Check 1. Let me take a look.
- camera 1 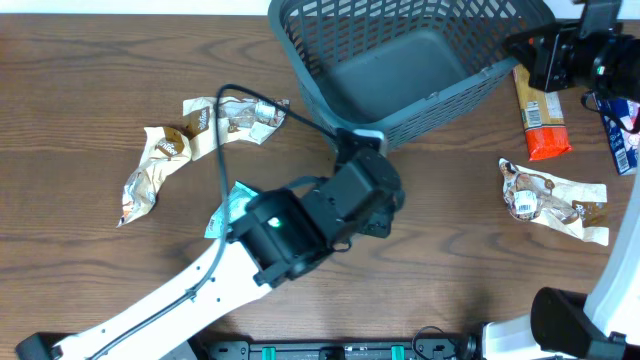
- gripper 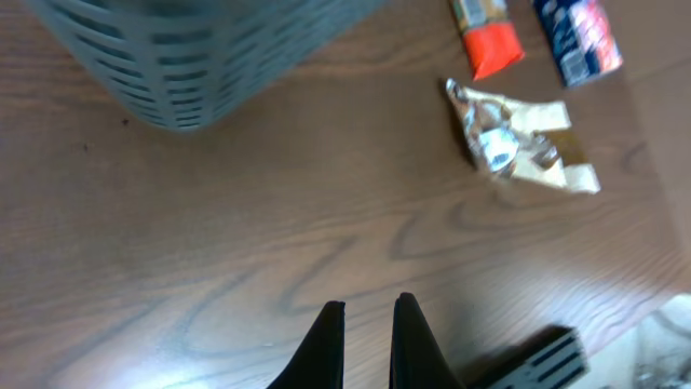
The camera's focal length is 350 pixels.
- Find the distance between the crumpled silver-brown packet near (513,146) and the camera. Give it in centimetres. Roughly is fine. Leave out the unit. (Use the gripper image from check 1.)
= 43
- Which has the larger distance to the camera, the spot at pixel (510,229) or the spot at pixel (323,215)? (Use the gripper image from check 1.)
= spot at pixel (510,229)
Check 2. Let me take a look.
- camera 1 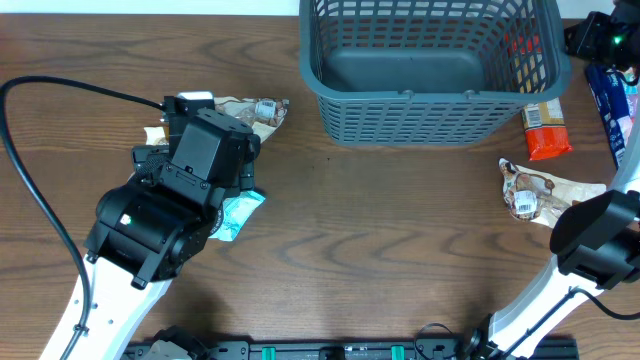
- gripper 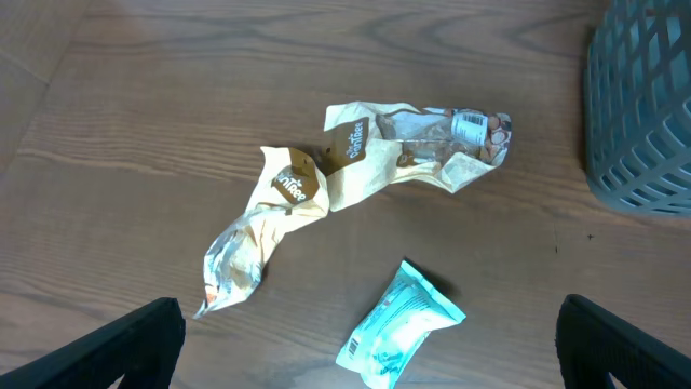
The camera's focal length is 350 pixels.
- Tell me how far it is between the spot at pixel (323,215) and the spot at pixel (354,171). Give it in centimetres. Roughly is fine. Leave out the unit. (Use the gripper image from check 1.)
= 6
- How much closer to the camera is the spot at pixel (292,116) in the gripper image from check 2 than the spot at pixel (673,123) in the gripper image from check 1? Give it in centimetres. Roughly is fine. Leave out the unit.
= 12
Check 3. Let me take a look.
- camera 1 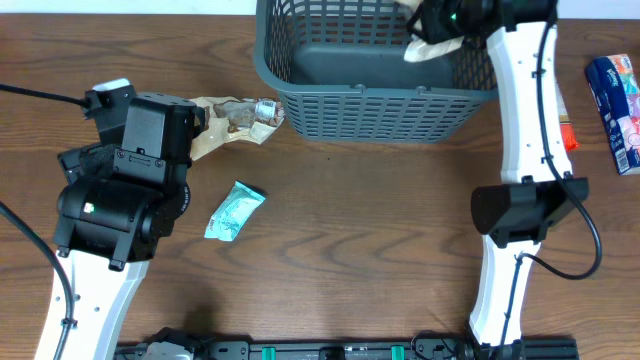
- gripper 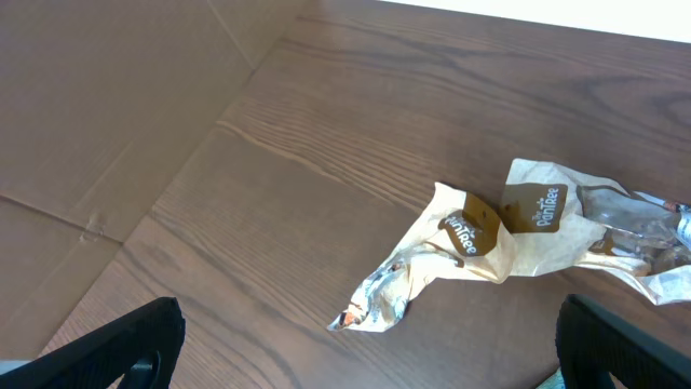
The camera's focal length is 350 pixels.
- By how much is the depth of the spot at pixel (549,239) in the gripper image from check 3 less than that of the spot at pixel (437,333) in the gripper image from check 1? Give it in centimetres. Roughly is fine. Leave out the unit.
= 6
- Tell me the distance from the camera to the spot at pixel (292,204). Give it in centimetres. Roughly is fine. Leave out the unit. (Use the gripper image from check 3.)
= 51
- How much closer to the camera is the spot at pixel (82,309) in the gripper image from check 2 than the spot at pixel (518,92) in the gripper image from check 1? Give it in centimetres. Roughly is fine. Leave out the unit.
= 9
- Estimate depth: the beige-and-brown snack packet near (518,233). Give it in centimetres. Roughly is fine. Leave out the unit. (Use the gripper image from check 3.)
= 36
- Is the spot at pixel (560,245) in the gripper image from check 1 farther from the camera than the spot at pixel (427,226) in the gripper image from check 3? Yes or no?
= Yes.
